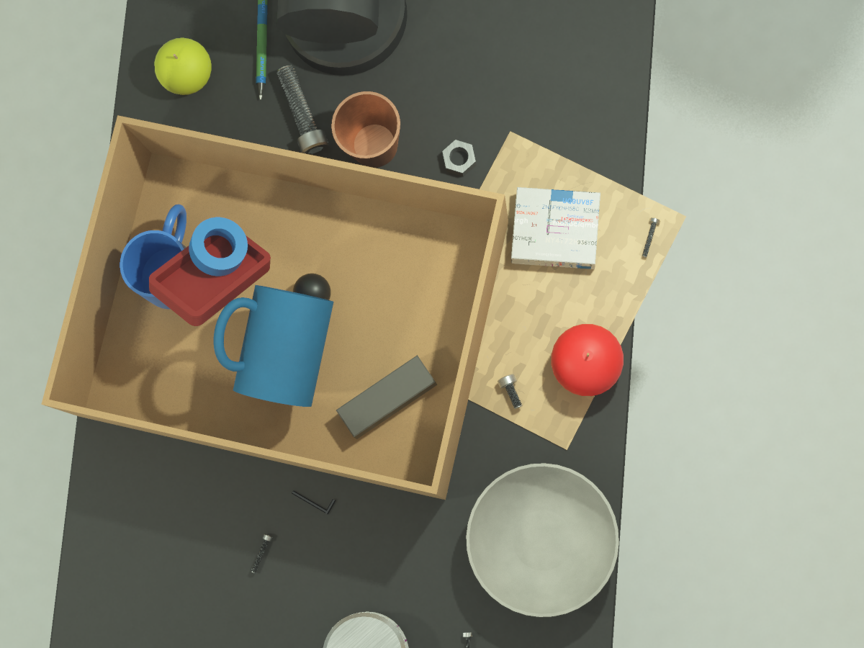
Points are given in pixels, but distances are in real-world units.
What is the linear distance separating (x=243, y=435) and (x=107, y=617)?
233 millimetres

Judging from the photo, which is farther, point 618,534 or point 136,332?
point 136,332

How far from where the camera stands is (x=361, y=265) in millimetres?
1648

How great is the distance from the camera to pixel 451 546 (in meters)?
1.60

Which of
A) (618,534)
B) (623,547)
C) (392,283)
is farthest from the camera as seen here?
(623,547)

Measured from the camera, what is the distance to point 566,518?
1.59 metres

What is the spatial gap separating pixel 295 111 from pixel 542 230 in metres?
0.29

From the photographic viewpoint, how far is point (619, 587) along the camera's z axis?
2.18m

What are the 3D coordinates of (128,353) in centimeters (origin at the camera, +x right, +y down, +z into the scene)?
(-32.2, 3.2, 165.3)

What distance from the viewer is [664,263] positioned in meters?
2.25

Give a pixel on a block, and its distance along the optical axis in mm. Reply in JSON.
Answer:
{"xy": [386, 397], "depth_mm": 1597}

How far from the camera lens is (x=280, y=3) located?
154.7 cm

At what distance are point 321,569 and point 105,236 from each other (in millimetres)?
408

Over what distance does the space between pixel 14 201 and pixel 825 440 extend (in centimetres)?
124.0

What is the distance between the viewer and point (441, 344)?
5.342 ft

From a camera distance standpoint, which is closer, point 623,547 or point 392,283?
point 392,283

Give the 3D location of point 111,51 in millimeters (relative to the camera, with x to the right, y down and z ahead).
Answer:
(-486, -414, 2367)

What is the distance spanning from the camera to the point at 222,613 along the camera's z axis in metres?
1.61
